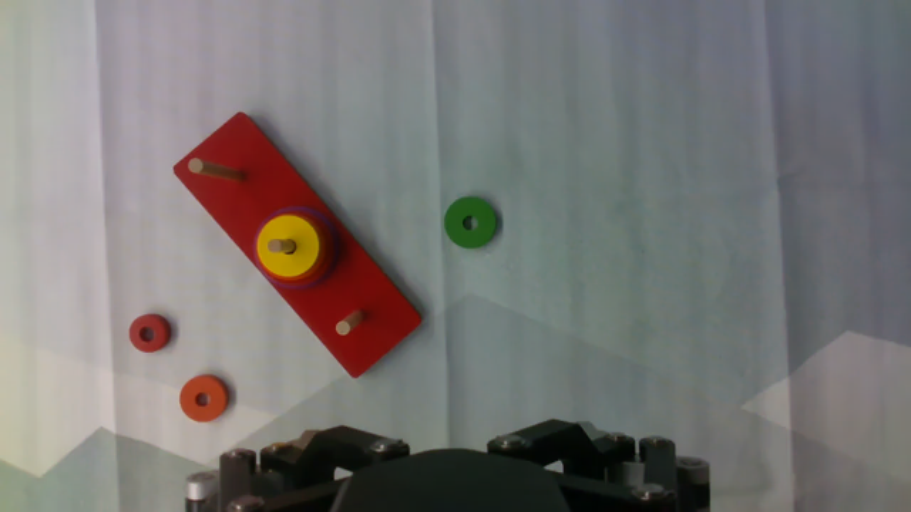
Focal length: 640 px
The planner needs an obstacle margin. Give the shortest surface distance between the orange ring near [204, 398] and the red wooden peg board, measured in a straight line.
7 cm.
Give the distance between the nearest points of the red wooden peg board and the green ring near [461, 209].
5 cm.
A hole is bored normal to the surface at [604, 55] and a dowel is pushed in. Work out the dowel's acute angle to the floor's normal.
0 deg.
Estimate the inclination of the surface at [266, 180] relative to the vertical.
88 deg.
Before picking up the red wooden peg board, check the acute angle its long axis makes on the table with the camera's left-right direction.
49 deg.
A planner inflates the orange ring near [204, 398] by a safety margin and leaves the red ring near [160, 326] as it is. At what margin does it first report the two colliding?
3 cm.
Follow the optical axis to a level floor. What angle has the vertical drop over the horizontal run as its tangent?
89 deg.
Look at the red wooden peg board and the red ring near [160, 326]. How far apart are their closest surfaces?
7 cm.
